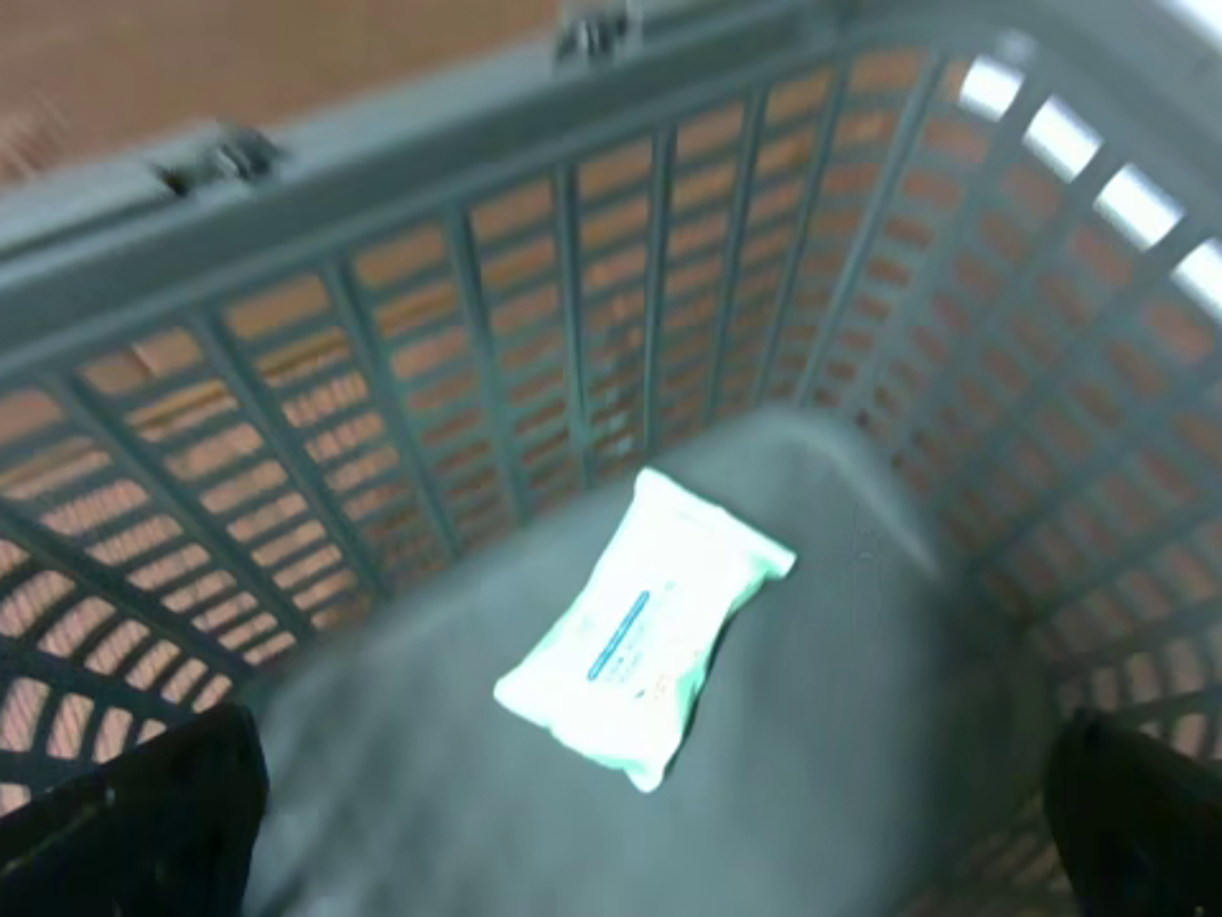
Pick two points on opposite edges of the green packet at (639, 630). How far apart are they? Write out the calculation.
Actual span ≈ 12.8 cm
Edges: (570, 745), (716, 505)
Span in the image = √((716 - 570)² + (745 - 505)²) = 281 px
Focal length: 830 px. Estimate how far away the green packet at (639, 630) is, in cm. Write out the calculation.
Depth = focal length × actual span / span in the image = 830 × 12.8 / 281 = 37.8 cm
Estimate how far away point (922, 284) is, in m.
0.352
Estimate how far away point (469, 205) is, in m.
0.236
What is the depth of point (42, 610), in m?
0.254
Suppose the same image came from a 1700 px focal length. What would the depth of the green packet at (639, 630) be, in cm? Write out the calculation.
Depth = focal length × actual span / span in the image = 1700 × 12.8 / 281 = 77.4 cm
